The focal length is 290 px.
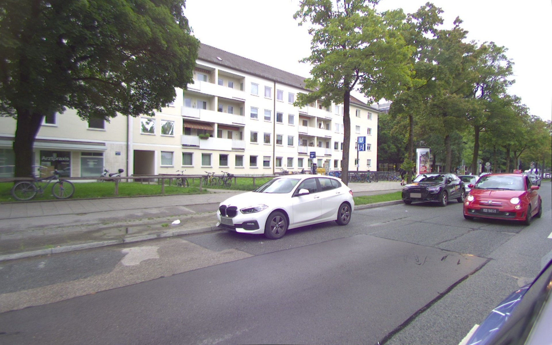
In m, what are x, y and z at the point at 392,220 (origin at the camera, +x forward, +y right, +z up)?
(8.83, 3.73, -1.54)

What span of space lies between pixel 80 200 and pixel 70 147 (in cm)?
1485

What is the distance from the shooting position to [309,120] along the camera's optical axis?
4456 centimetres

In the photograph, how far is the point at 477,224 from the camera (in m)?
8.19

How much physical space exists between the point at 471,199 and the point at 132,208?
11010 millimetres

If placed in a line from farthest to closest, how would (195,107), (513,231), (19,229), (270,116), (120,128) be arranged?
(270,116) → (195,107) → (120,128) → (513,231) → (19,229)

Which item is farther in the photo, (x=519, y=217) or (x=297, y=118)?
(x=297, y=118)

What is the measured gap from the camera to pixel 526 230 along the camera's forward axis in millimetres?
7322

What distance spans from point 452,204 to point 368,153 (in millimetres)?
42252

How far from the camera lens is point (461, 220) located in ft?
28.8

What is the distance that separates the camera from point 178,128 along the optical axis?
95.3 ft

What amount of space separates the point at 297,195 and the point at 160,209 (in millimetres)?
5041

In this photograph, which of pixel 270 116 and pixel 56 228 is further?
pixel 270 116

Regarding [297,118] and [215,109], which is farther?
[297,118]

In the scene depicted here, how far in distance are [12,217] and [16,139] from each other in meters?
5.25

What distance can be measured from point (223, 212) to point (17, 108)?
32.1 ft

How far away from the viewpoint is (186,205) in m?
10.4

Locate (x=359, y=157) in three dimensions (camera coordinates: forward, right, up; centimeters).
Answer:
(5215, 1591, 205)

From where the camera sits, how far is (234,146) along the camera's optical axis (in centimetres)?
3359

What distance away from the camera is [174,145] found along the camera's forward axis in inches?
1134

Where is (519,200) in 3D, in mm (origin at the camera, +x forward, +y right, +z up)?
(8317, 7188, -877)

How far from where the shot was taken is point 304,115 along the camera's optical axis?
43.5 metres

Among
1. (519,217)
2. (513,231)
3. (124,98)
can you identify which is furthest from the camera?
(124,98)
